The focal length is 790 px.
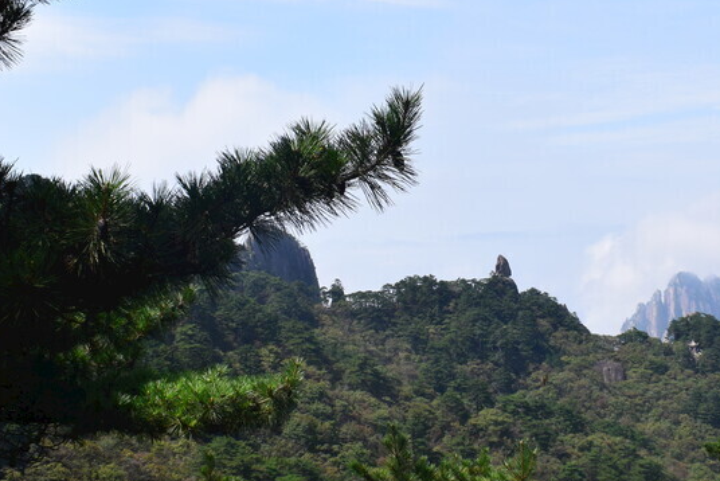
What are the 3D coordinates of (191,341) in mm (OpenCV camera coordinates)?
(-8685, 5320, 42561)

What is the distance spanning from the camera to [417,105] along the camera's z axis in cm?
403

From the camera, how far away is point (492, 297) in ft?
240

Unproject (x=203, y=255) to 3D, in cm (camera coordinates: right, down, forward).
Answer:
(-83, 9, 439)

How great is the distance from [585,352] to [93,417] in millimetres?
68496

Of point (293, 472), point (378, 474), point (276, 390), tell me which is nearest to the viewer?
point (276, 390)

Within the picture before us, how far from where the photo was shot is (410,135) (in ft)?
13.3

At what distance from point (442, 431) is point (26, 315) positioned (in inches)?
1697

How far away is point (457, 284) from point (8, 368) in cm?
7166

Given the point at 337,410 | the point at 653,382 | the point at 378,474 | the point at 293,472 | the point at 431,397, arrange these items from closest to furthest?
the point at 378,474
the point at 293,472
the point at 337,410
the point at 431,397
the point at 653,382

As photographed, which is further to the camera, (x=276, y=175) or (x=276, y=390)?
(x=276, y=390)

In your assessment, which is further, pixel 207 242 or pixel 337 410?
pixel 337 410

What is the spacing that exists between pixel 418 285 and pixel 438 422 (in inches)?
1101

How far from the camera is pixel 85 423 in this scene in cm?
485

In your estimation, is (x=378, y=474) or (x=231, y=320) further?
(x=231, y=320)

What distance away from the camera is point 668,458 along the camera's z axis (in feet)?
161

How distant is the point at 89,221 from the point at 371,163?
1385 mm

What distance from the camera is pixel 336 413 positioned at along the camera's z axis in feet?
138

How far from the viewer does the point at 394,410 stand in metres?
46.8

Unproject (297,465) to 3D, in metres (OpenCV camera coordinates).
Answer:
(-2.56, 9.56, 34.07)

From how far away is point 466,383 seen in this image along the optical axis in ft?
187

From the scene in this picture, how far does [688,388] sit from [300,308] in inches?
1240

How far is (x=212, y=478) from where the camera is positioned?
7.46 m
